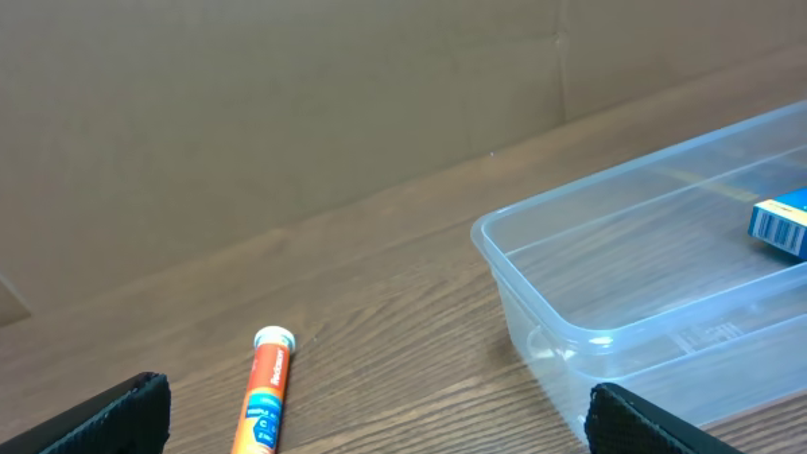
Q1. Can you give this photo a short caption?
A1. Orange tube and clear bin on a wooden table

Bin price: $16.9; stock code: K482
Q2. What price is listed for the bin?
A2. $16.9

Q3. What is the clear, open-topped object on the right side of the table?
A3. A plastic bin

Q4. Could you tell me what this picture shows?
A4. A wooden surface holds an orange tube with a white cap and a clear plastic bin with a small blue box inside, with two dark gripper fingers at the bottom edge.

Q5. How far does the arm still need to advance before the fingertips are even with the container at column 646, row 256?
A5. Approx. 0.247 metres.

